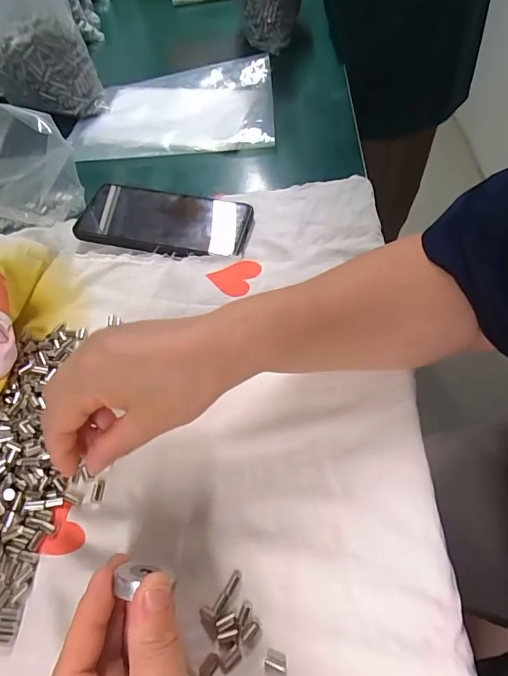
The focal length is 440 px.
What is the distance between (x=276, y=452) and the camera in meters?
0.29

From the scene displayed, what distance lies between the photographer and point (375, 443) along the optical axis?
28.9 centimetres

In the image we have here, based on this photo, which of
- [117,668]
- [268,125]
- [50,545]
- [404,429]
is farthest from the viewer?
[268,125]

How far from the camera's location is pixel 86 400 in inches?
8.97

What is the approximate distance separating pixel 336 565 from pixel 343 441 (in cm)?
7.4

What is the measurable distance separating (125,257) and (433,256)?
0.855 feet

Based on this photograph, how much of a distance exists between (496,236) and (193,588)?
268 millimetres

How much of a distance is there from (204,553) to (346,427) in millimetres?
119

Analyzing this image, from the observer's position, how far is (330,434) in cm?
29.4

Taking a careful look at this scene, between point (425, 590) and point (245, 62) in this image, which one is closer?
point (425, 590)

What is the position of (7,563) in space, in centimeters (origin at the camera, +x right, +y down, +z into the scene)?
(-14.5, 13.3, 25.9)

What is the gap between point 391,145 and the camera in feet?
2.37

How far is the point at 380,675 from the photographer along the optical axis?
218 mm

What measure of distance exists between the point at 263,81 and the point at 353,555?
21.99 inches

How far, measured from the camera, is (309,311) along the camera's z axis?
258 millimetres

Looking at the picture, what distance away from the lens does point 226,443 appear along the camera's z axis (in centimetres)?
29.5

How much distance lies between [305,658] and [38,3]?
2.267 ft

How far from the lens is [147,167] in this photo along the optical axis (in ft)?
1.67

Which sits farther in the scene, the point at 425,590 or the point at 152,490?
the point at 152,490

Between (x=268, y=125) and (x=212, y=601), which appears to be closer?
(x=212, y=601)

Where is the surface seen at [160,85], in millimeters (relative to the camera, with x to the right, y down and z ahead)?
(-128, -347, 602)

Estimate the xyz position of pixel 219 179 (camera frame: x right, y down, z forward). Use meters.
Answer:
(-0.039, -0.176, 0.486)

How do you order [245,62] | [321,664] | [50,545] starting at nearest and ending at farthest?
[321,664], [50,545], [245,62]
